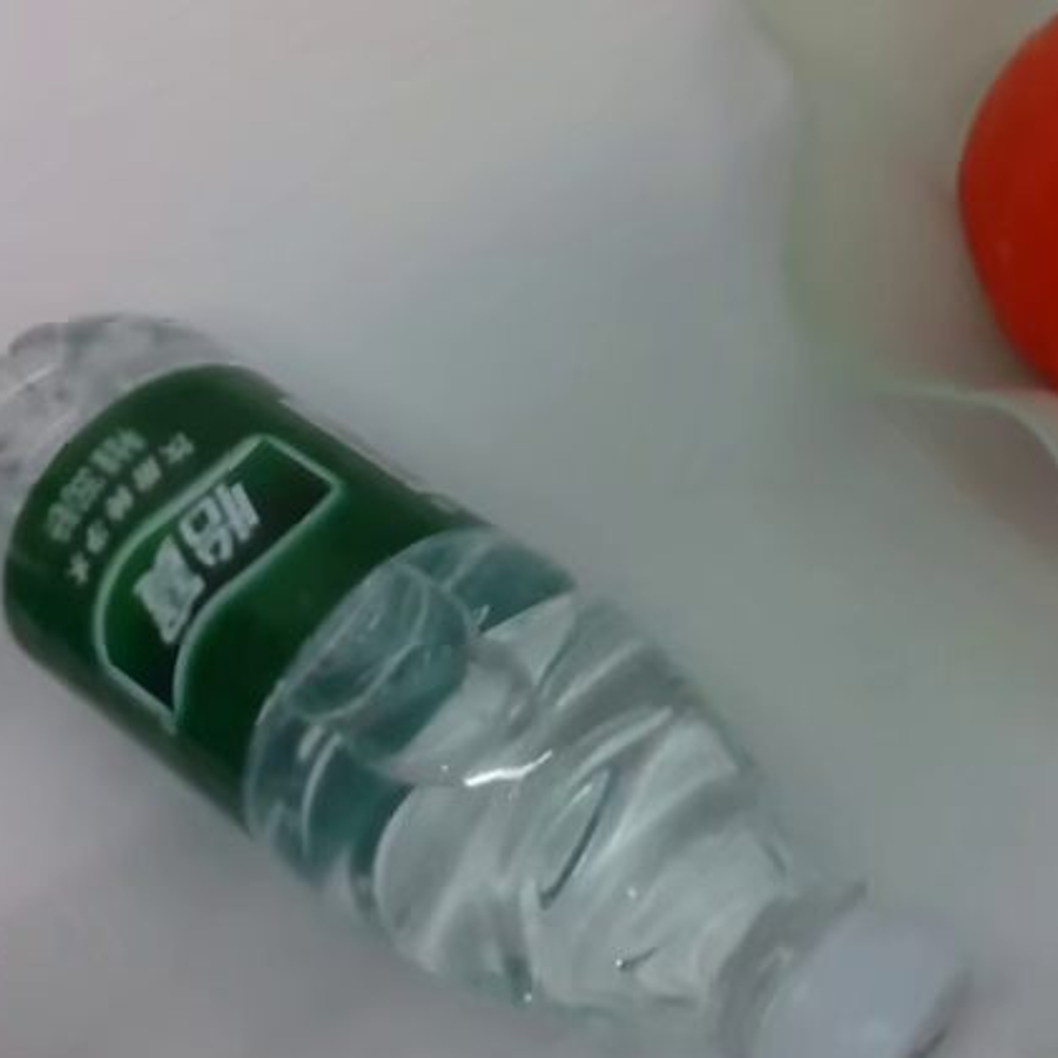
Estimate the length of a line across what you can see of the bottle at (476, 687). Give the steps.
Real size ≈ 5.6 cm
Edges: (322, 890), (564, 573)
Size in pixels = √((564 − 322)² + (890 − 573)²) = 399 px
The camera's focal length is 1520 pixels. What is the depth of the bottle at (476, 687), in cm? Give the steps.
Depth = focal length × real size / size in pixels = 1520 × 5.6 / 399 = 21.3 cm
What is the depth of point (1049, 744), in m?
0.25
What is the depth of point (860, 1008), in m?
0.19
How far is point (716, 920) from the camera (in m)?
0.20
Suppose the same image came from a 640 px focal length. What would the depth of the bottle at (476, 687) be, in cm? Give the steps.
Depth = focal length × real size / size in pixels = 640 × 5.6 / 399 = 9.0 cm
